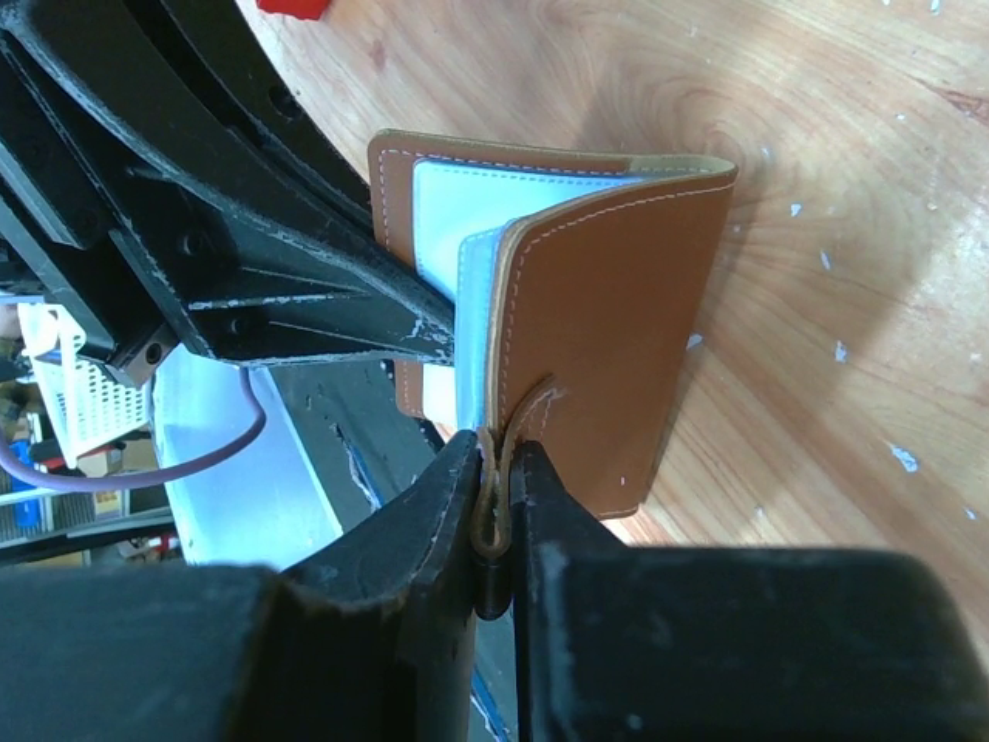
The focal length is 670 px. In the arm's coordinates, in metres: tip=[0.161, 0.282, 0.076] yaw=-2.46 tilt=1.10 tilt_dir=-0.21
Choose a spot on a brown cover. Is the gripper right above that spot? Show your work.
Brown cover: pixel (606, 258)
Where the gripper would land: (593, 429)
Error right in the image: about 0.020 m
Error up in the image: about 0.040 m
Image right, in the arm's axes = (cos(yaw), sin(yaw)) = (cos(-2.46), sin(-2.46)) = (-0.777, -0.630)
Image up, in the arm's axes = (-sin(yaw), cos(yaw)) = (0.630, -0.777)
Move = error right * image right + error up * image up = 0.020 * (-0.777, -0.630) + 0.040 * (0.630, -0.777) = (0.010, -0.044) m
New position = tip + move = (0.161, 0.282) + (0.010, -0.044) = (0.171, 0.238) m
Length of the move = sqrt(0.010^2 + (-0.044)^2) = 0.045 m
Lined up (within 0.02 m)? 0.045 >= 0.02, so no
